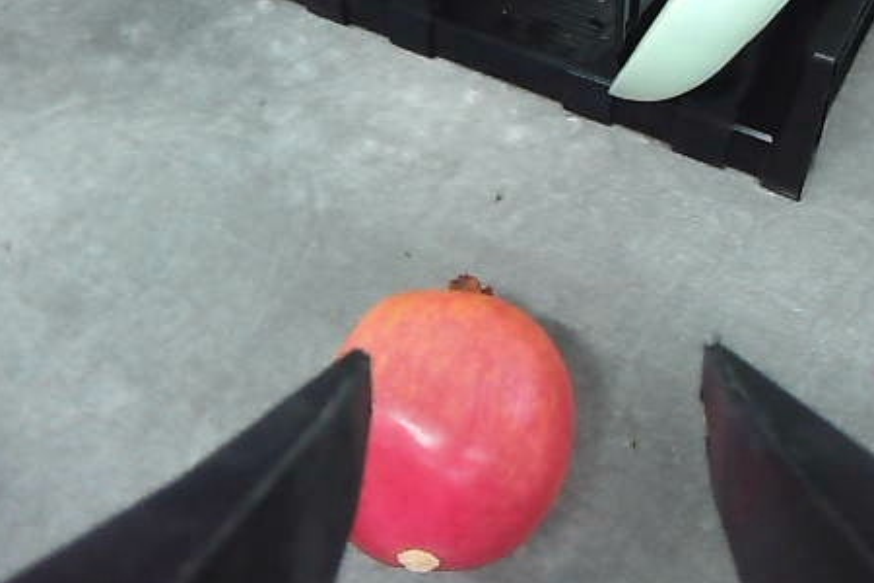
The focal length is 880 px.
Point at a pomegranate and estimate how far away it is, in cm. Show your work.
Pixel: (469, 432)
Edge pixels: (450, 285), (471, 568)
Apparent size = √((471 − 450)² + (568 − 285)²) = 284 px
Physical size ≈ 7.8 cm
Distance = focal length × physical size ÷ apparent size = 880 × 7.8 ÷ 284 = 24.2 cm
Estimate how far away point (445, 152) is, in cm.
37.5
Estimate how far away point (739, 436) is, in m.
0.103
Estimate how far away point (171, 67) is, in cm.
41.7
